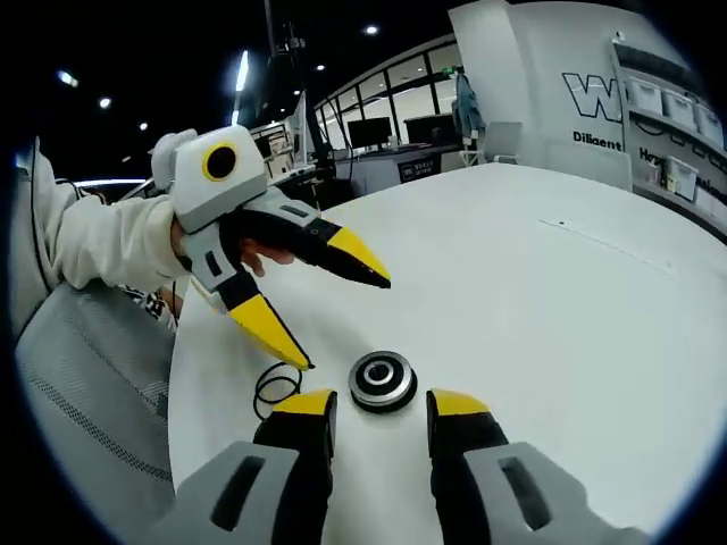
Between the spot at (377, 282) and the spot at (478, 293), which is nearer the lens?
The spot at (377, 282), by the look of it.

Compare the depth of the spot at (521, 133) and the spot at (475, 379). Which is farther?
The spot at (521, 133) is the farther one.

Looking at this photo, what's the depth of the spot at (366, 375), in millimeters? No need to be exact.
That's 143 millimetres.

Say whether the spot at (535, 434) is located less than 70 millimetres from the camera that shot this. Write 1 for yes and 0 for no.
0

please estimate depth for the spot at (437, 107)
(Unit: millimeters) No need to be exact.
Its depth is about 2833 millimetres.

